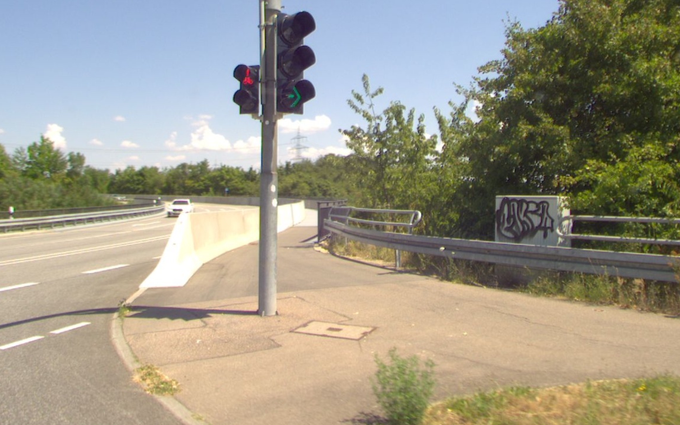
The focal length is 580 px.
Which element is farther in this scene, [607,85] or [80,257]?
[80,257]

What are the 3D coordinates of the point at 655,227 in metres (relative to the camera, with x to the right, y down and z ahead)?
(4.12, 0.18, 7.69)

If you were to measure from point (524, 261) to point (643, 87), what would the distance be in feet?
10.8

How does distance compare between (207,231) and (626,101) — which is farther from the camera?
(207,231)

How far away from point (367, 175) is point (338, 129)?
1.57 m

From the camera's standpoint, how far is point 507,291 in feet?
27.7

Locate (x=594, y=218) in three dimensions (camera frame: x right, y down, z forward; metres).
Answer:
(4.04, 0.08, 9.35)

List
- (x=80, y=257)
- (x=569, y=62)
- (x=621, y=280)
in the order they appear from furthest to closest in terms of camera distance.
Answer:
1. (x=80, y=257)
2. (x=569, y=62)
3. (x=621, y=280)

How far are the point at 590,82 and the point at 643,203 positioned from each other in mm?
2468

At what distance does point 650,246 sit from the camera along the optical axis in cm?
755

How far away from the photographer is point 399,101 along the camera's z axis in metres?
16.9

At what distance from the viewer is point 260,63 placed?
6.80m

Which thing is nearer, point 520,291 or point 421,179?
point 520,291

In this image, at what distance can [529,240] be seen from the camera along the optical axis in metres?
8.91

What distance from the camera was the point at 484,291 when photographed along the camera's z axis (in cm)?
836

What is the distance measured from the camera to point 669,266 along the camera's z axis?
7.20 meters

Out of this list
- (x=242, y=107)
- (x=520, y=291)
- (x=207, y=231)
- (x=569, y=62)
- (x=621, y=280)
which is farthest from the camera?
(x=207, y=231)

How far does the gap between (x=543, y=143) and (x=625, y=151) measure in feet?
4.28

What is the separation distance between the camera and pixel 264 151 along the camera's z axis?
694 cm

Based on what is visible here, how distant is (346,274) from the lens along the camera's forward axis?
1021cm

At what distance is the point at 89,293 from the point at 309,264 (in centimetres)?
467

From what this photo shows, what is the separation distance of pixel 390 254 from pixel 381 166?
409 centimetres

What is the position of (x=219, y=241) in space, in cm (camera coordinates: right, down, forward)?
(-328, 76, 1564)
